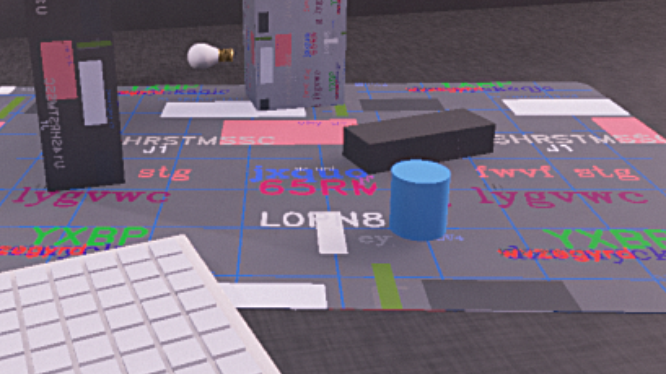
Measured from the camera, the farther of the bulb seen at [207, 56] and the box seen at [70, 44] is the bulb.
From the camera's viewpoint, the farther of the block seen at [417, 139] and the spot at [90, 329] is the block seen at [417, 139].
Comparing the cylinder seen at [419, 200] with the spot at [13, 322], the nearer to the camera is the spot at [13, 322].
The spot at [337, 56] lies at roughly 0.686 metres from the camera.
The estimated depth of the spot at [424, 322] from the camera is 0.392 metres.
